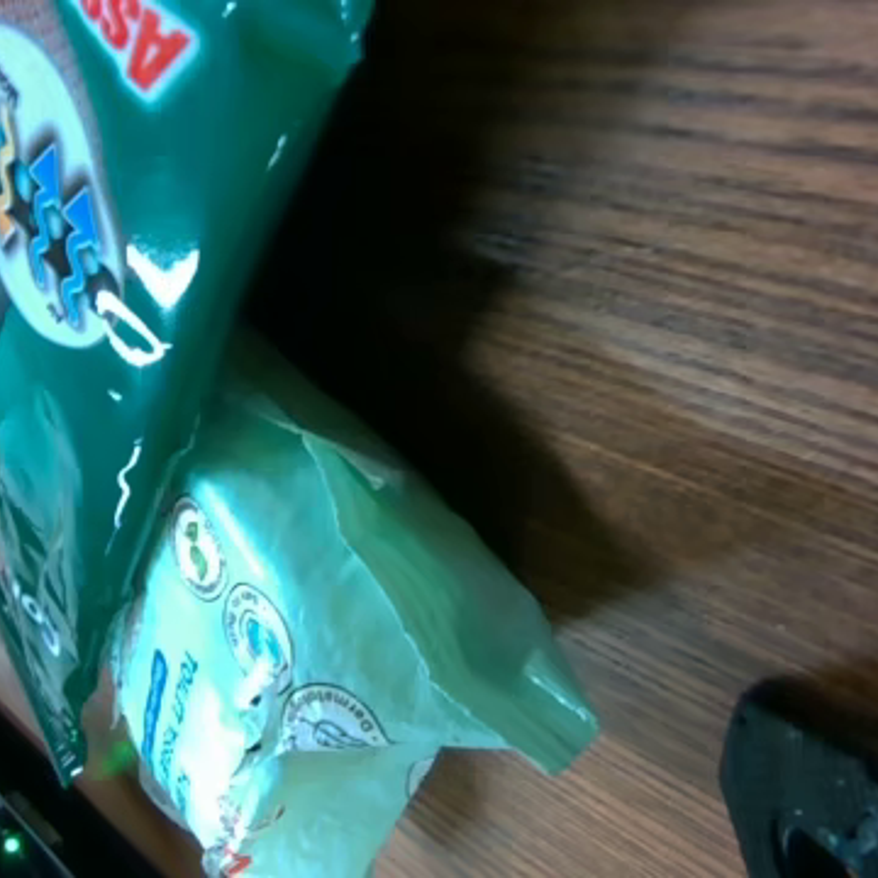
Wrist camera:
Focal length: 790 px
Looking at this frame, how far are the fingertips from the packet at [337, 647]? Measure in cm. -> 1.3 cm
